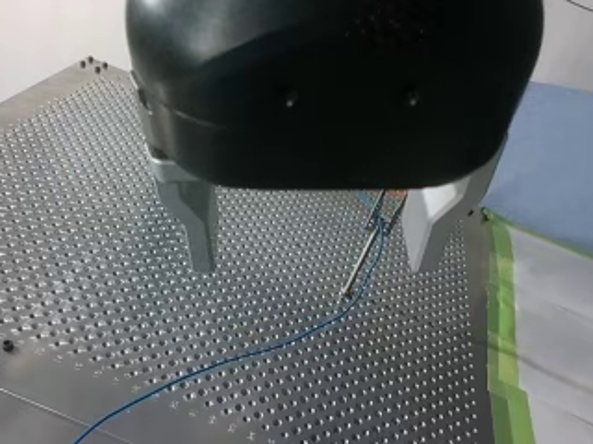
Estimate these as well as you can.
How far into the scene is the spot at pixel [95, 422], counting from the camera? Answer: 19.3 inches
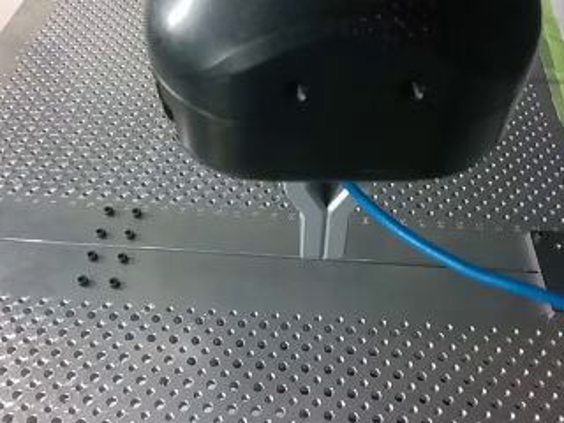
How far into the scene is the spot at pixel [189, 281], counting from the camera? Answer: 20.5 inches
